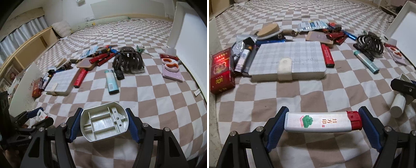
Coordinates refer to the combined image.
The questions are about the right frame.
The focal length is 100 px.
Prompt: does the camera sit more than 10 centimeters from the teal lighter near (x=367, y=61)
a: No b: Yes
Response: b

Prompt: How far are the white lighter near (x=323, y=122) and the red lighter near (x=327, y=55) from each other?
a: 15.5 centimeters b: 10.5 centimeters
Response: a

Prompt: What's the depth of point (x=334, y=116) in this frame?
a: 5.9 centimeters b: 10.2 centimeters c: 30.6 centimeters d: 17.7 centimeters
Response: b

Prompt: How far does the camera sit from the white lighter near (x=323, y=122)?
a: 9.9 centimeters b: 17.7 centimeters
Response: a

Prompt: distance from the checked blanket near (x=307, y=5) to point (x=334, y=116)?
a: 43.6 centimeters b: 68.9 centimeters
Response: b

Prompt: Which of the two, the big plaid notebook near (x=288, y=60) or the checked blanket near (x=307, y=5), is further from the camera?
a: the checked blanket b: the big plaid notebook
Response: a

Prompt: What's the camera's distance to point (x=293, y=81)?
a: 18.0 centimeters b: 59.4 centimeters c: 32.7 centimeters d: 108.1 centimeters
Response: a

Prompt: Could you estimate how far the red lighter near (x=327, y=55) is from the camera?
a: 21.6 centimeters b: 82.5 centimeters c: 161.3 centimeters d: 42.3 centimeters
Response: a

